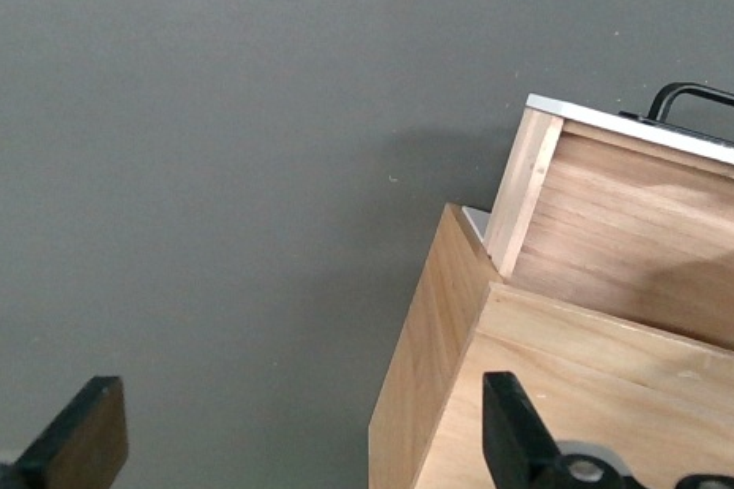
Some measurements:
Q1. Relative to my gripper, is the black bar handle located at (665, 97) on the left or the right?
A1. right

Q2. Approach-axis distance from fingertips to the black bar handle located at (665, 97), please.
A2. 25.6 cm

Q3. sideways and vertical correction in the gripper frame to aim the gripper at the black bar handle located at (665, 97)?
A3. right by 22.5 cm, up by 9.8 cm

